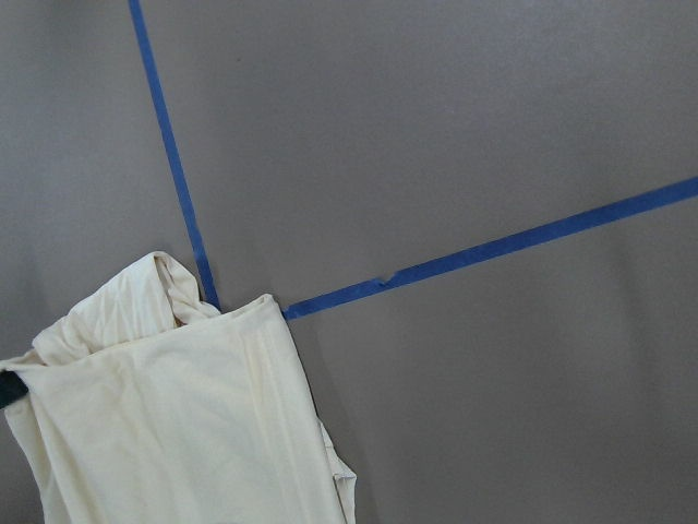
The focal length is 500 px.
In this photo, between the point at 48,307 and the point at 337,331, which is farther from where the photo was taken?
the point at 48,307

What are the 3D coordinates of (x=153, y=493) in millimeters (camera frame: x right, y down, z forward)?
(-148, 175, 378)

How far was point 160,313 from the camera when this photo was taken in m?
0.38

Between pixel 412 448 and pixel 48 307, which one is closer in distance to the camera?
pixel 412 448

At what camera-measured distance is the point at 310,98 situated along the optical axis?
34.7cm

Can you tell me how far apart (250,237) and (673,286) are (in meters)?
0.26

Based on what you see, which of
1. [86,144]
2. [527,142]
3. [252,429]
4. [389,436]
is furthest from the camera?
[86,144]

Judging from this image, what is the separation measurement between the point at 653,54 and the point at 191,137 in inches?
12.05

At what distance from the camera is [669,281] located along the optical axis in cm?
27.4

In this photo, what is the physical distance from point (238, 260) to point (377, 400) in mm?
140

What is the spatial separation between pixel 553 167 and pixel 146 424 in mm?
338

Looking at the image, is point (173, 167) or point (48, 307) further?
point (48, 307)

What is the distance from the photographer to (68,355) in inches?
15.88

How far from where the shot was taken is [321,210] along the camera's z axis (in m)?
0.34

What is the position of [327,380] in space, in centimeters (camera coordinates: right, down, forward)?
(-1.5, 8.1, 34.1)

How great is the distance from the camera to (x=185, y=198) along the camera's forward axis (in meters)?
0.38

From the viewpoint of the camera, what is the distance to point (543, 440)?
0.29m

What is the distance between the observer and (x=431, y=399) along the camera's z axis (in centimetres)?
31.5

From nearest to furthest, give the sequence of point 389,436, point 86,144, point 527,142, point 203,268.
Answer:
point 527,142 → point 389,436 → point 203,268 → point 86,144

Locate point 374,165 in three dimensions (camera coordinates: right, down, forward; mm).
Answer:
(16, -62, 329)

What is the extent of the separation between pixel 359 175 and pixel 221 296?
0.14m

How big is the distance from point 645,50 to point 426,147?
13.0 cm

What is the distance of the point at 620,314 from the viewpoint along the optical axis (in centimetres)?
28.2
